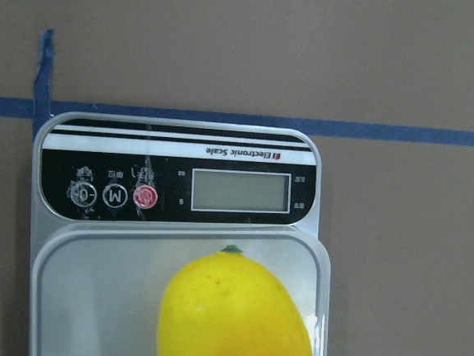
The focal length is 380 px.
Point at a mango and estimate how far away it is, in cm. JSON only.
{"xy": [232, 338], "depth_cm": 15.1}
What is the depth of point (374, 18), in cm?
23.7
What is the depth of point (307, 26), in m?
0.227
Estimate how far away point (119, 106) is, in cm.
20.5
